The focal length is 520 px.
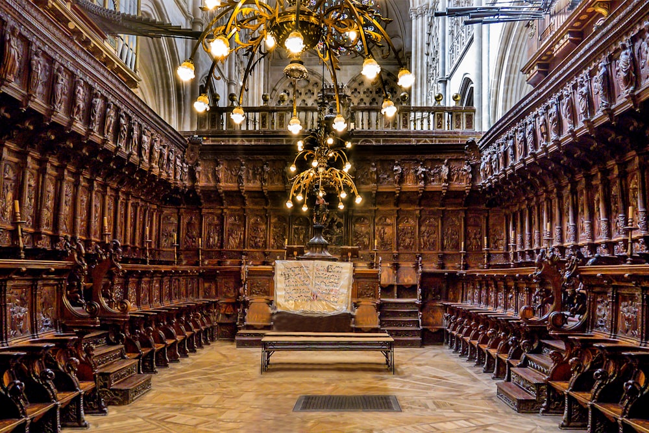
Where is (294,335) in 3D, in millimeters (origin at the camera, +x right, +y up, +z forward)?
(-463, -1874, 8125)

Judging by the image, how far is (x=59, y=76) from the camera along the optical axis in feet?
23.2

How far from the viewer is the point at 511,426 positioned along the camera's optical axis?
526 centimetres

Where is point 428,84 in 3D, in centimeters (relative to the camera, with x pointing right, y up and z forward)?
(555, 702, 2761)

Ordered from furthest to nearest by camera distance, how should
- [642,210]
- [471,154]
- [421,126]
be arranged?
[421,126], [471,154], [642,210]

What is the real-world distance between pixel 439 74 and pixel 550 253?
782 inches

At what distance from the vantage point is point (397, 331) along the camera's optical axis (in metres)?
11.8

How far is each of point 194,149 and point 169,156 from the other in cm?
162

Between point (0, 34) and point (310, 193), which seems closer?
point (0, 34)

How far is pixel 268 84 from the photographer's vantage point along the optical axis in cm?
3462

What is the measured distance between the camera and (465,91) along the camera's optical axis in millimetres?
20500

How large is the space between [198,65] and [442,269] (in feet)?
36.3

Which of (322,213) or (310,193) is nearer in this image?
(322,213)

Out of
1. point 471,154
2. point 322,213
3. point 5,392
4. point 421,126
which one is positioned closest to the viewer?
point 5,392

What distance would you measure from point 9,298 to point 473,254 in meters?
11.5

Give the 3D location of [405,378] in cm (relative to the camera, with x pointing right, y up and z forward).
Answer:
(121, -242, 775)

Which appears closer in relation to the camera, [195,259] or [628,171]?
[628,171]

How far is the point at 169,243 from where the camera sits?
14070 mm

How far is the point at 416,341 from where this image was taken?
1162 centimetres

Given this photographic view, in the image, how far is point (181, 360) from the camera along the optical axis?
30.5 ft

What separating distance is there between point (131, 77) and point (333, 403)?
983cm

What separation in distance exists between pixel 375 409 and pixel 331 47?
13.3ft

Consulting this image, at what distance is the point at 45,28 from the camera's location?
6.71m
